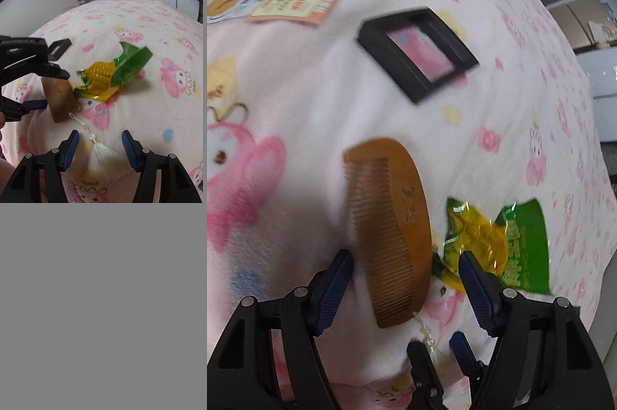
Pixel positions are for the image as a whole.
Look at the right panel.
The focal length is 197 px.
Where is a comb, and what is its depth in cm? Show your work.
Location: (390, 224)
Endpoints: (356, 239), (429, 222)
Apparent size = √((429 − 356)² + (239 − 222)²) = 75 px
Physical size ≈ 4.3 cm
Depth = focal length × physical size ÷ apparent size = 197 × 4.3 ÷ 75 = 11.3 cm
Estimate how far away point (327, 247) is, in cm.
9.5
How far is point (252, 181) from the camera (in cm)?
7.1
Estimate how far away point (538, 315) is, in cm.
5.7
